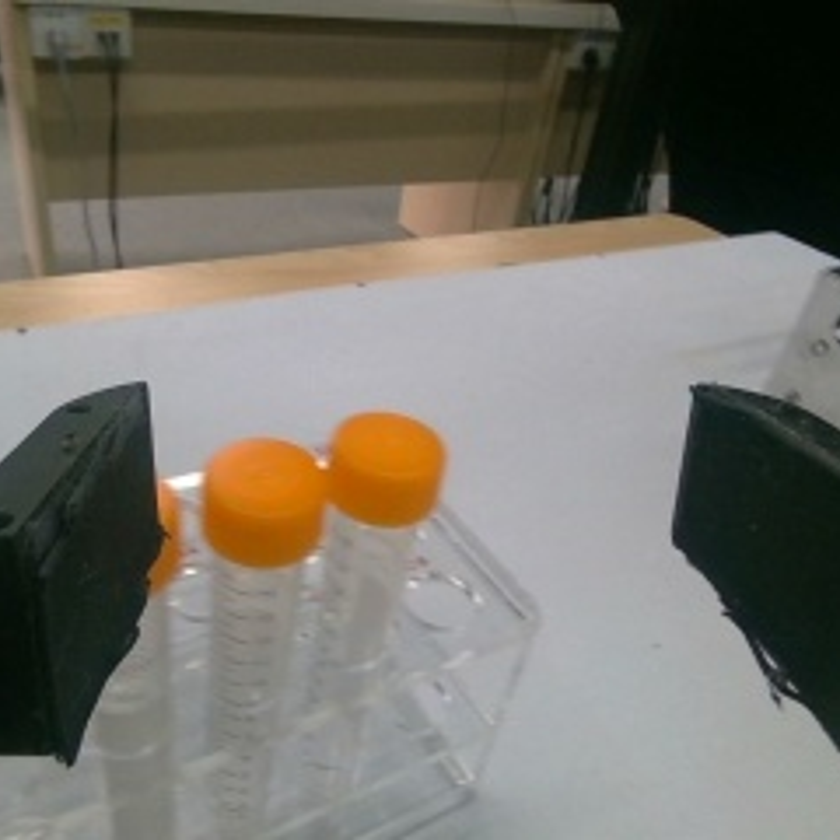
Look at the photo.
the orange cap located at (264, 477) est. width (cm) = 1.9
